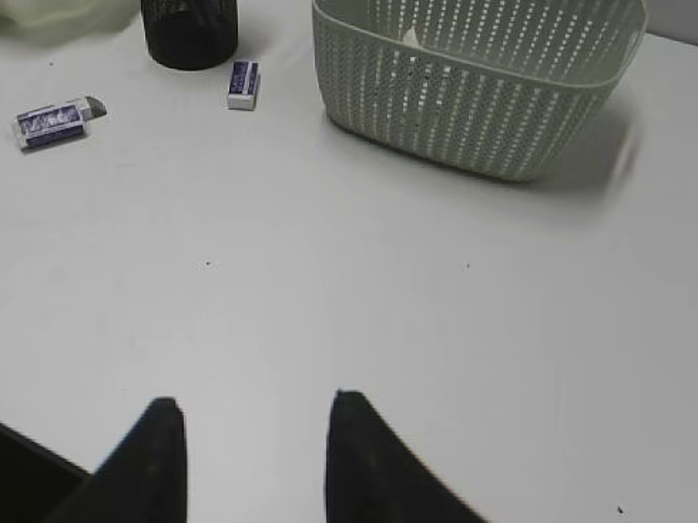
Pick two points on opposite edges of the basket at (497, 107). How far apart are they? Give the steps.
Real span ~ 18.7 cm
Opposite edges: (319, 84), (616, 84)
Span in pixels = 616 - 319 = 297 px
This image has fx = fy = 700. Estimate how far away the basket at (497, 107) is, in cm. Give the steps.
Distance = focal length * real span / span in pixels = 700 * 18.7 / 297 = 44.1 cm
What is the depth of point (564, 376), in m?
0.388
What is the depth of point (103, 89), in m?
0.550
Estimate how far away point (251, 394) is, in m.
0.381
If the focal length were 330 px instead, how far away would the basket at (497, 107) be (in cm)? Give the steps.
Distance = focal length * real span / span in pixels = 330 * 18.7 / 297 = 20.8 cm
